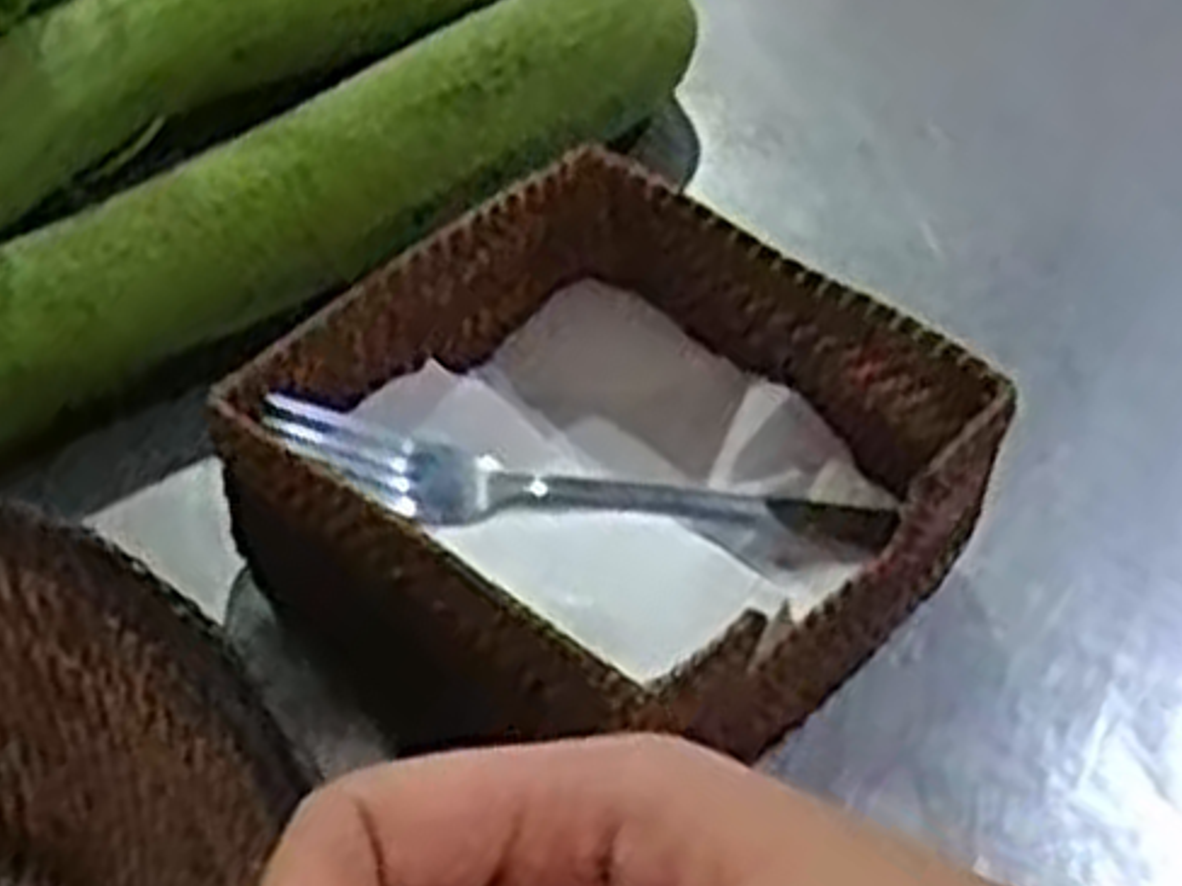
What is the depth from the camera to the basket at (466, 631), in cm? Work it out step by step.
Edges: (210, 415), (1015, 415)
True size parallel to the image plane ≈ 21.6 cm
Size in pixels = 1015 − 210 = 805 px
Focal length ≈ 1930 px
Depth = focal length × true size / size in pixels = 1930 × 21.6 / 805 = 51.8 cm
